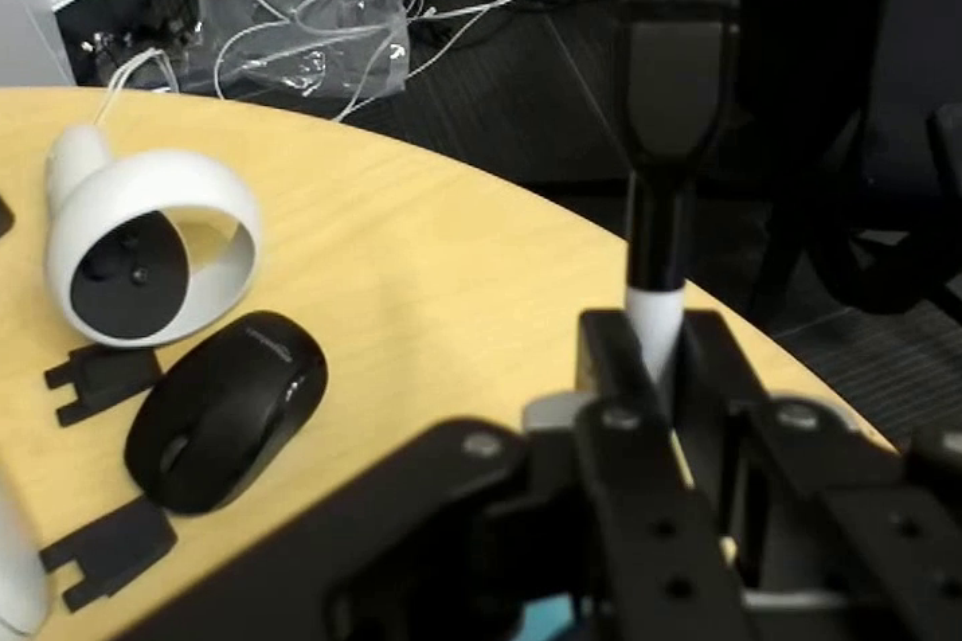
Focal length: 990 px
The overall length of the black mouse works out to 96 millimeters.
The span of the black mouse from edge to edge is 59 millimeters.
The real-world width of the white controller is close to 94 millimeters.
The sharpie and the black mouse differ in depth, and the closer of them is the sharpie.
The camera sees the white controller at a depth of 455 millimeters.
